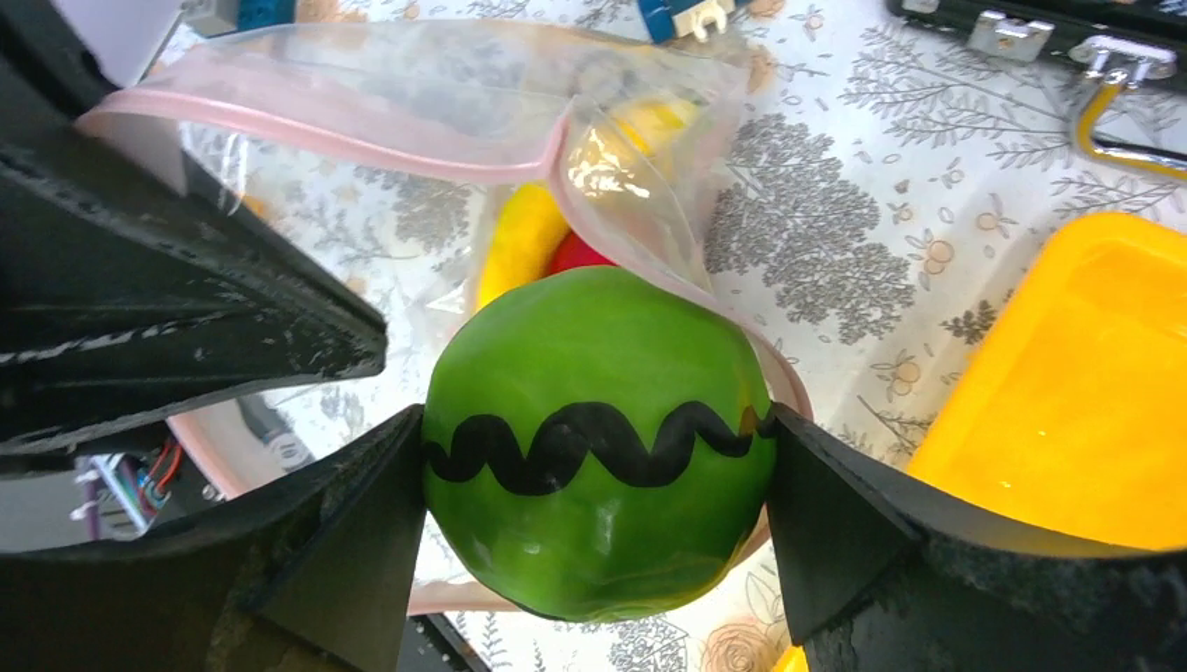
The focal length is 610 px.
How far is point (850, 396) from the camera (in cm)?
29.6
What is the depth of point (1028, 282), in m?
0.22
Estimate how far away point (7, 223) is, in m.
0.10
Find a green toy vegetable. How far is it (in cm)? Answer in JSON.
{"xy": [599, 405], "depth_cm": 10.8}
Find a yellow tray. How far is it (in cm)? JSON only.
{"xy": [1053, 447], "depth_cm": 26.5}
